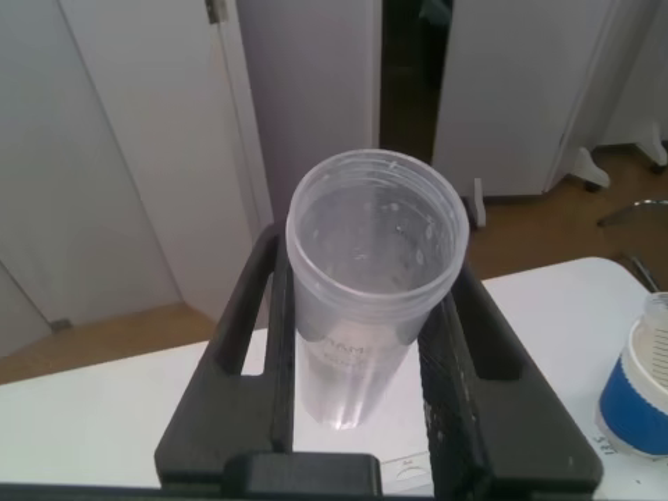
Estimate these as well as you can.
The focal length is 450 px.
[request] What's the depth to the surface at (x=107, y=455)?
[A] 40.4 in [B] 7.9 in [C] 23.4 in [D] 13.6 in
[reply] D
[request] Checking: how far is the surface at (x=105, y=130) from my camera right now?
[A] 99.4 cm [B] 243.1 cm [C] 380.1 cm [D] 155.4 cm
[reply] A
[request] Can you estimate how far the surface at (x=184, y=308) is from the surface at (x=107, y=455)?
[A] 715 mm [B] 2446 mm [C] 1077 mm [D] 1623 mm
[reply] C
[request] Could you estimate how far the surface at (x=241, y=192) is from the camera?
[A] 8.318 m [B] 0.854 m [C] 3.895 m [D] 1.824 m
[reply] B
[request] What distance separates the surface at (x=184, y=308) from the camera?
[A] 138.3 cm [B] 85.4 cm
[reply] A
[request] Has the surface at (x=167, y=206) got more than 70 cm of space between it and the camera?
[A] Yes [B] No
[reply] A
